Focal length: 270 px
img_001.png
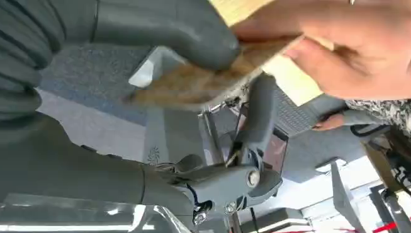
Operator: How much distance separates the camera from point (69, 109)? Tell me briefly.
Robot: Point (69, 109) is at a depth of 1.45 m.
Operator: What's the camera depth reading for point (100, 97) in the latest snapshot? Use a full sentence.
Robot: The z-distance from the camera to point (100, 97) in the latest snapshot is 1.44 m.
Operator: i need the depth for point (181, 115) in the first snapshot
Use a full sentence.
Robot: Point (181, 115) in the first snapshot sits 1.16 m from the camera.
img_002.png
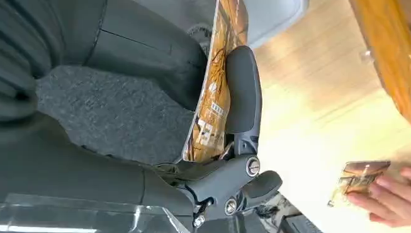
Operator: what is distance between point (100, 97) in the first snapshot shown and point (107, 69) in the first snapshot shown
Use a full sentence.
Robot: The actual distance between point (100, 97) in the first snapshot shown and point (107, 69) in the first snapshot shown is close to 0.21 m.
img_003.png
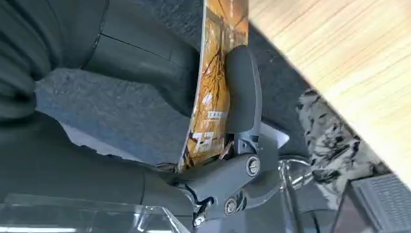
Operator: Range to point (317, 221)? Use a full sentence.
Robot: From where the picture was taken, point (317, 221) is about 1.83 m away.
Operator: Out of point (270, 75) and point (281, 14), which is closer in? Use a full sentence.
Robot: For point (270, 75) versus point (281, 14), closer to the camera is point (281, 14).
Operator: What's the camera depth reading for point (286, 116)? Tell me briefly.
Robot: The photo places point (286, 116) at a depth of 1.15 m.
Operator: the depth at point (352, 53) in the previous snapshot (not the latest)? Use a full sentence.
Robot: The z-distance from the camera to point (352, 53) in the previous snapshot (not the latest) is 0.20 m.
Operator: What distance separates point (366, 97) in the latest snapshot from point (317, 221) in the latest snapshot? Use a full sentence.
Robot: Measured point to point, point (366, 97) in the latest snapshot and point (317, 221) in the latest snapshot are 1.89 m apart.
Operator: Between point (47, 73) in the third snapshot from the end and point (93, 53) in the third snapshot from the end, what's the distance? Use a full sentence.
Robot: The 3D distance between point (47, 73) in the third snapshot from the end and point (93, 53) in the third snapshot from the end comes to 0.23 m.
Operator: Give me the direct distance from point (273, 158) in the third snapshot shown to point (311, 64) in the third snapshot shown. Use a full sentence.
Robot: The real-world distance between point (273, 158) in the third snapshot shown and point (311, 64) in the third snapshot shown is approximately 1.01 m.
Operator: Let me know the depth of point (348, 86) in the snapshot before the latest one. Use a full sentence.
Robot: From where the picture was taken, point (348, 86) in the snapshot before the latest one is about 0.22 m away.
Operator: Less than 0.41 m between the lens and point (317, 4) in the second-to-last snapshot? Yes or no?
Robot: yes
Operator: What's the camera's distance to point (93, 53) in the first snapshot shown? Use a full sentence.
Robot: Point (93, 53) in the first snapshot shown has a depth from the camera of 1.21 m.
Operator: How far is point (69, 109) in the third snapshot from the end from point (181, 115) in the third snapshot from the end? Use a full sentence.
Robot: The distance from point (69, 109) in the third snapshot from the end to point (181, 115) in the third snapshot from the end is 0.66 m.
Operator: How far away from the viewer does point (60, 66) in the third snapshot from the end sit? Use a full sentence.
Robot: Seen from the camera, point (60, 66) in the third snapshot from the end lies at a depth of 1.23 m.
